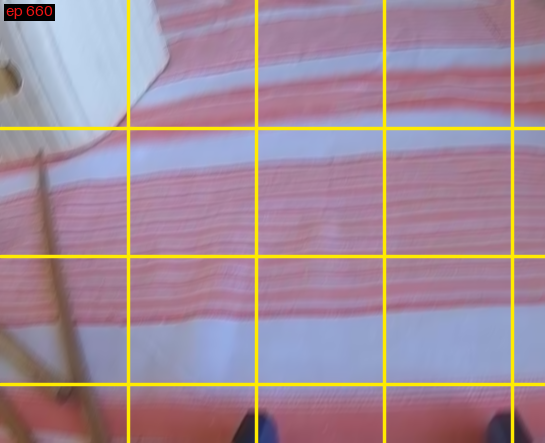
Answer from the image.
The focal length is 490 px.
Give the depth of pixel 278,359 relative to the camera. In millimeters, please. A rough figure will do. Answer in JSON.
{"estimate_mm": 142}
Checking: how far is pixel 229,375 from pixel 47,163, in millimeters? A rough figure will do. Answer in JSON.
{"estimate_mm": 200}
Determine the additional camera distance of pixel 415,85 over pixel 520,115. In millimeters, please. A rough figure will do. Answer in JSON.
{"estimate_mm": 34}
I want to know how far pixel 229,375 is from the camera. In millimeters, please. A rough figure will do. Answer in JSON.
{"estimate_mm": 142}
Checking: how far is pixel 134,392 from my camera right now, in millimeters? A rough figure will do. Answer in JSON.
{"estimate_mm": 145}
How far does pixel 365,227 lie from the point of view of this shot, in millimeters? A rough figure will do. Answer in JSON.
{"estimate_mm": 175}
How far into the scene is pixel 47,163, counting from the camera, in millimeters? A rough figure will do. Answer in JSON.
{"estimate_mm": 276}
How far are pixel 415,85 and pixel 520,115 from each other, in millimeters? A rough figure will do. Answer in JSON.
{"estimate_mm": 58}
